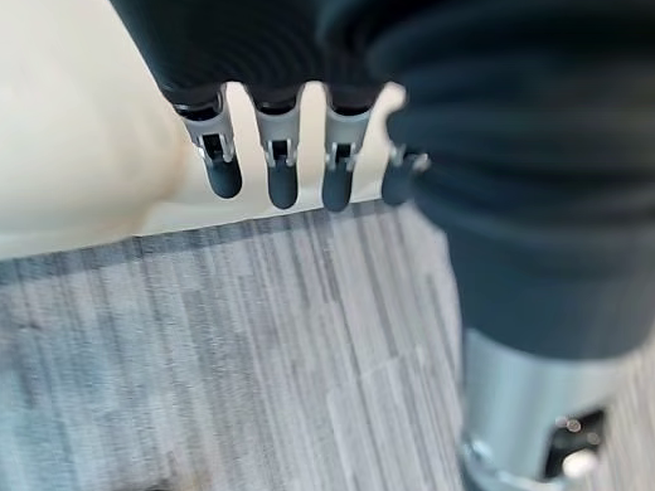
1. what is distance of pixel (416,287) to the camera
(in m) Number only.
0.811
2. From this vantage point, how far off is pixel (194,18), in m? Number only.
0.074
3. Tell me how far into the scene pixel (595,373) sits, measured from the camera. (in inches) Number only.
2.5
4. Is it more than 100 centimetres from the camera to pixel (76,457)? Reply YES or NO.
NO.
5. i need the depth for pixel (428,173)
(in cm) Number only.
6.9
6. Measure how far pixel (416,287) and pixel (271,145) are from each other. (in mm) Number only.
674
